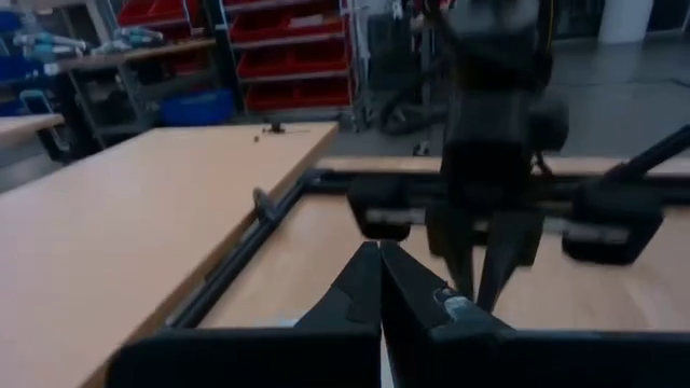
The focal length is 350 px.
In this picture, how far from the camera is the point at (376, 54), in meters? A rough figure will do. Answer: 3.14
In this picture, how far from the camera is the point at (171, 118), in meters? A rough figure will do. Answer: 2.87
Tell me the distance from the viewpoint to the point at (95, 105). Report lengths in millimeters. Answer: 2854
